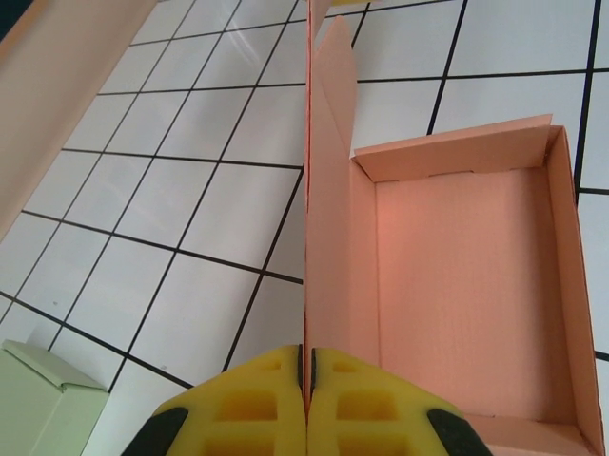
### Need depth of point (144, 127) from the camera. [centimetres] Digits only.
46.7

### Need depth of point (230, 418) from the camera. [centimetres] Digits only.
6.9

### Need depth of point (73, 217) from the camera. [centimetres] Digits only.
44.3

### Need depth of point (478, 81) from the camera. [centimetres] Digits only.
30.0

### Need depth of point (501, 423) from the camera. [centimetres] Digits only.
18.6

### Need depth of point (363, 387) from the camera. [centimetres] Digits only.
7.1

